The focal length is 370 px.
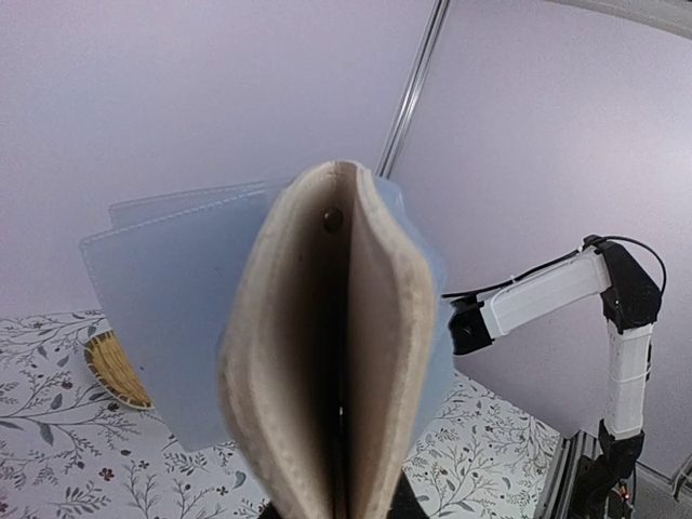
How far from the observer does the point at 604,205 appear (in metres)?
0.64

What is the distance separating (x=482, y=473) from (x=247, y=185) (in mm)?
655

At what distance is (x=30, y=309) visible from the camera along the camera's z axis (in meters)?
0.44

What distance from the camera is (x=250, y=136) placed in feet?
2.11

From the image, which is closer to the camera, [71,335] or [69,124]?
[69,124]

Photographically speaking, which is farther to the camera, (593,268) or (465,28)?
(465,28)

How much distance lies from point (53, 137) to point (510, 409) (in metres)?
0.95

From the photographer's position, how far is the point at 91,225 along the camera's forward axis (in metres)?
0.48

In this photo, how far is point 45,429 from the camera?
0.29 m

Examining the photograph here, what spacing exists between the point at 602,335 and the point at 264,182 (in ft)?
2.56

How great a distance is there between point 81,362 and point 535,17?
45.37 inches

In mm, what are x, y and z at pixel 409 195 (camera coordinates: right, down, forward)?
(173, -154, 940)

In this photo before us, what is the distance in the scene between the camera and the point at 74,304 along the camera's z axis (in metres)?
0.50

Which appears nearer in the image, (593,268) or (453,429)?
(593,268)

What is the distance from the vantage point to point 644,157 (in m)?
0.57

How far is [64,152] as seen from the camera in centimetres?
41.0

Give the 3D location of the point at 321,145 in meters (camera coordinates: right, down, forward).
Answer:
(-0.046, -0.239, 0.785)

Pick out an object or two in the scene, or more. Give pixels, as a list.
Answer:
- card holder (284,369)
